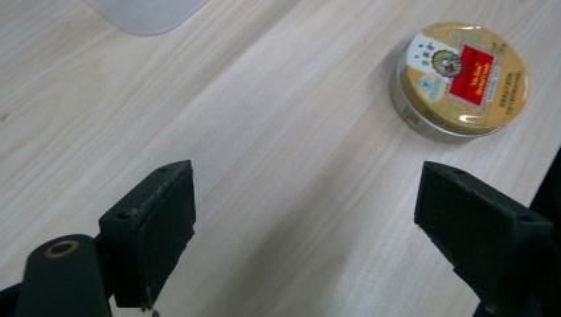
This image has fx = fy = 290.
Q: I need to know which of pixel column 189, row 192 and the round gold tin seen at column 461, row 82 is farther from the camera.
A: The round gold tin seen at column 461, row 82
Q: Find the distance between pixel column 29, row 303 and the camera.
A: 0.048 m
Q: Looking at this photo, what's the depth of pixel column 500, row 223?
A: 0.065 m
